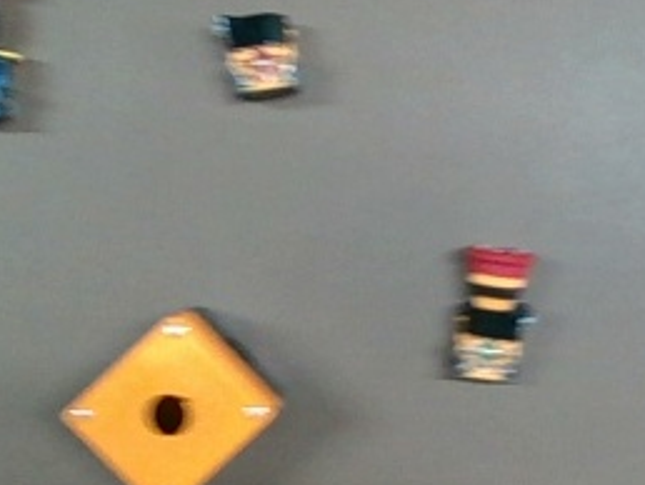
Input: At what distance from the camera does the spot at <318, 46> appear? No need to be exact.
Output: 0.56 meters.
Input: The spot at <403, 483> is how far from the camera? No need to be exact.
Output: 0.57 meters.
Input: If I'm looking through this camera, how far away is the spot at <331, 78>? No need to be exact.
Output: 0.56 meters.
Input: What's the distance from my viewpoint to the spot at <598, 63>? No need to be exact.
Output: 0.55 meters.
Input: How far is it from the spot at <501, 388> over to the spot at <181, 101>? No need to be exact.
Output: 0.25 meters.
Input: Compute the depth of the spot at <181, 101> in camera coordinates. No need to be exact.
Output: 0.57 meters.
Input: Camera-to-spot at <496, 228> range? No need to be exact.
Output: 0.56 meters.
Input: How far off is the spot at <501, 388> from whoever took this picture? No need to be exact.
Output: 0.56 meters.
